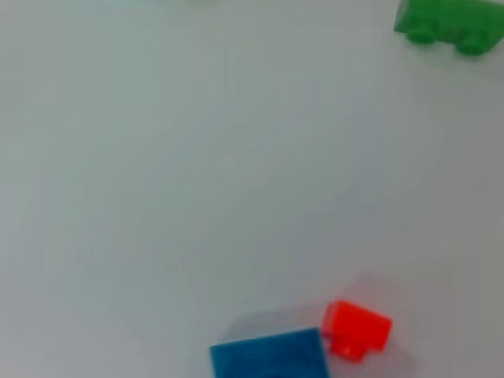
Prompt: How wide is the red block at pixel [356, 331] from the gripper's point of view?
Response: ~0.7 inches

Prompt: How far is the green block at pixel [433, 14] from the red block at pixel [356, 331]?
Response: ~4.0 inches

